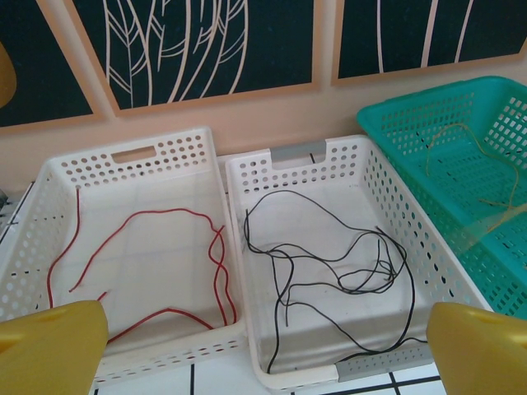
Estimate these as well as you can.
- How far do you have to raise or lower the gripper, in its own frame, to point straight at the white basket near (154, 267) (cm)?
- Down 19.9 centimetres.
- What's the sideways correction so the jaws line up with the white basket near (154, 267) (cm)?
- Left 14.5 centimetres.
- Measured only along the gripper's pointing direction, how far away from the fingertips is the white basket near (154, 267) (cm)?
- 27.4 centimetres.
